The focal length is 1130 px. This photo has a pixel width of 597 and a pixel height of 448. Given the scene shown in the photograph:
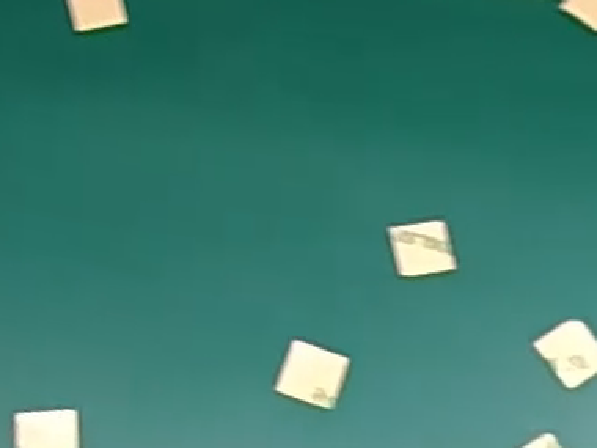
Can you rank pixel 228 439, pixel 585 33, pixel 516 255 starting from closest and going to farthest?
pixel 228 439 < pixel 516 255 < pixel 585 33

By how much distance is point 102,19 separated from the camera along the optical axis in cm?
35.2

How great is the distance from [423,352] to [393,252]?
0.101 feet

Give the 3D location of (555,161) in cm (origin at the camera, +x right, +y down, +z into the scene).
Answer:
(7.7, -1.9, 34.7)

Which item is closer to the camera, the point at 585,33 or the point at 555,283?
the point at 555,283

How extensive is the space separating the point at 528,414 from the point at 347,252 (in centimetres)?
6.7

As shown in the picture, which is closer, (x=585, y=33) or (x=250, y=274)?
(x=250, y=274)

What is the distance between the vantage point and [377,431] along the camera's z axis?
304 millimetres

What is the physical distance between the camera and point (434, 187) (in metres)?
0.339

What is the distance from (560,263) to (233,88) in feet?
0.361

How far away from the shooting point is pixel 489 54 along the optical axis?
360 mm

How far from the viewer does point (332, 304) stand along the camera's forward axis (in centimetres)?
31.9

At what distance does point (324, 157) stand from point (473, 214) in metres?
0.047

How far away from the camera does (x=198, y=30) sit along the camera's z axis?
0.355 metres

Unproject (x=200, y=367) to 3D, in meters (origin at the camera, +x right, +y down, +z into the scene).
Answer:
(-0.027, 0.039, 0.307)

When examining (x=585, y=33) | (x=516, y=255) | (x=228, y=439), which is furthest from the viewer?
(x=585, y=33)

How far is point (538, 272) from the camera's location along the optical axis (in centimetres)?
32.9

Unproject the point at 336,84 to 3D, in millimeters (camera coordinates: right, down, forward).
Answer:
(12, -43, 352)

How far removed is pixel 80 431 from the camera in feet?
0.972

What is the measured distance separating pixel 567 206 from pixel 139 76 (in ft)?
0.440

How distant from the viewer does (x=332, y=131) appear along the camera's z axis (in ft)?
1.135

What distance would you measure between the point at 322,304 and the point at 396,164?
0.168ft
